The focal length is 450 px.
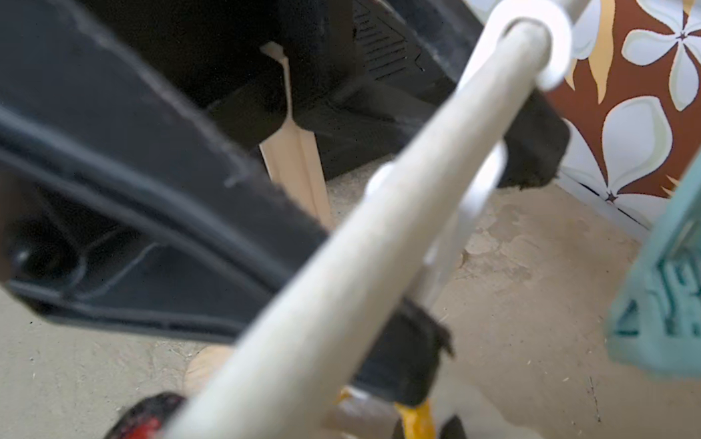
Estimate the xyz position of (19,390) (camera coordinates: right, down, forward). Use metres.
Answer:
(-0.234, 0.113, 0.379)

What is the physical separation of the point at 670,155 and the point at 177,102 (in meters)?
0.414

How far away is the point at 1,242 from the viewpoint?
0.081 m

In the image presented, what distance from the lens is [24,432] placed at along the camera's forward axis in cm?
35.6

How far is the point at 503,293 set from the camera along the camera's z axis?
35.7cm

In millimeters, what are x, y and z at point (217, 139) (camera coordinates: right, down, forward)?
(-15, -9, 55)

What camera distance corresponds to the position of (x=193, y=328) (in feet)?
0.258

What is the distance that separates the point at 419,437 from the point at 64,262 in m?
0.067

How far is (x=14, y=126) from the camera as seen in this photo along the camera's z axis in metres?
0.052

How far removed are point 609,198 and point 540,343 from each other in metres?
0.191

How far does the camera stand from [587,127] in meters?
0.409

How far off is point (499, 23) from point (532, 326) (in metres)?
0.313

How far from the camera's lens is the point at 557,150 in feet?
0.266

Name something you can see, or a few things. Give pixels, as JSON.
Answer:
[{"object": "hanger", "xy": [446, 254]}, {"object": "clip", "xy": [469, 202]}]

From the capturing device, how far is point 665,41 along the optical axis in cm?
30.6
